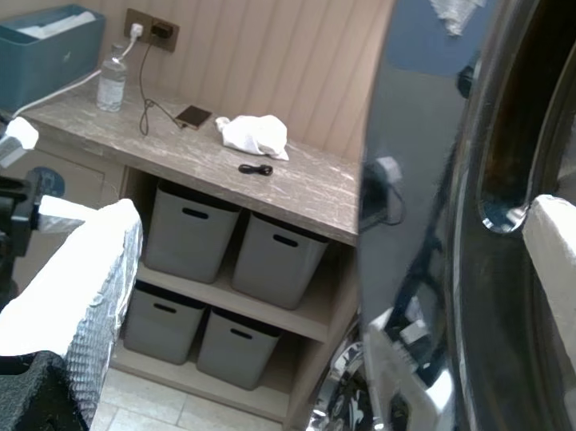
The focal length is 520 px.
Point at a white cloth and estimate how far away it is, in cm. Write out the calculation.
Location: (256, 135)
Endpoints: (220, 138), (287, 138)
Apparent span = 287 - 220 = 67 px
Physical span ≈ 21.3 cm
Distance from the camera = focal length · physical span / apparent span = 520 · 21.3 / 67 = 165.3 cm
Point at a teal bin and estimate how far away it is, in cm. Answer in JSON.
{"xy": [37, 53], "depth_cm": 129.7}
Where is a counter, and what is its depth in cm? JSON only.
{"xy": [225, 160], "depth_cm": 149.8}
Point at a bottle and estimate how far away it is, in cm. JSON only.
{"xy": [110, 81], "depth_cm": 145.0}
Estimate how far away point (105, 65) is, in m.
1.424
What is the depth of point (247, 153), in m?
1.574
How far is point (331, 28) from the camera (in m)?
1.609
